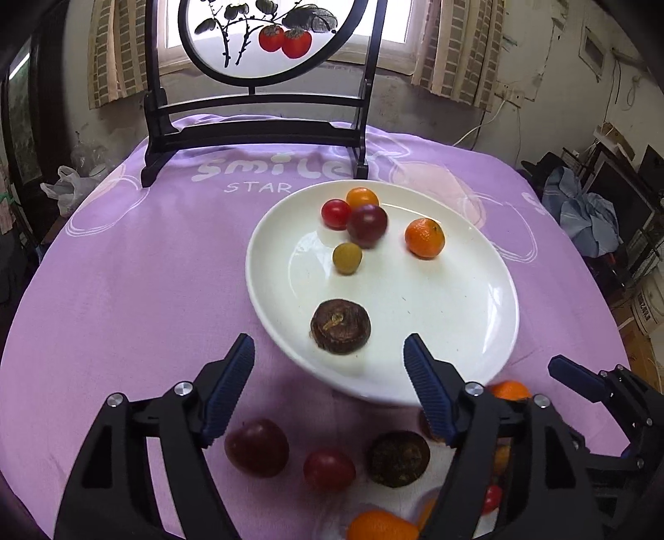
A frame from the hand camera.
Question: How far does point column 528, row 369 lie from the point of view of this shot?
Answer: Roughly 7.4 inches

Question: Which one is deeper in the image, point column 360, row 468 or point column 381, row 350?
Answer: Point column 381, row 350

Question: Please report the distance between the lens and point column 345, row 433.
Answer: Roughly 5.9 inches

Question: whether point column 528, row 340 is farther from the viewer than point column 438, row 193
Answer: No

